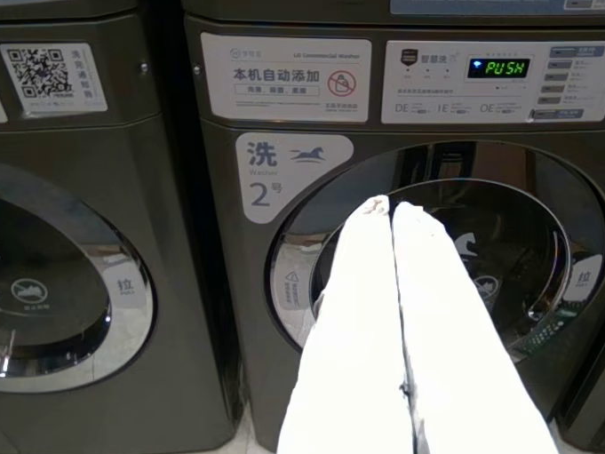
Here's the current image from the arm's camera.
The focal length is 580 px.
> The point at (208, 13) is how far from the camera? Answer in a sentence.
Looking through the camera, the point at (208, 13) is about 646 millimetres away.
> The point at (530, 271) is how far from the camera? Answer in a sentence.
Looking through the camera, the point at (530, 271) is about 911 millimetres away.
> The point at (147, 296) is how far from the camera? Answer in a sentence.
Looking through the camera, the point at (147, 296) is about 951 millimetres away.
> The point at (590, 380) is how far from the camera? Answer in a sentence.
Looking through the camera, the point at (590, 380) is about 1145 millimetres away.
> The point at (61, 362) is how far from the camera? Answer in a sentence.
Looking through the camera, the point at (61, 362) is about 1055 millimetres away.
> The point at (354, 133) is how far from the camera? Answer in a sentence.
Looking through the camera, the point at (354, 133) is about 727 millimetres away.
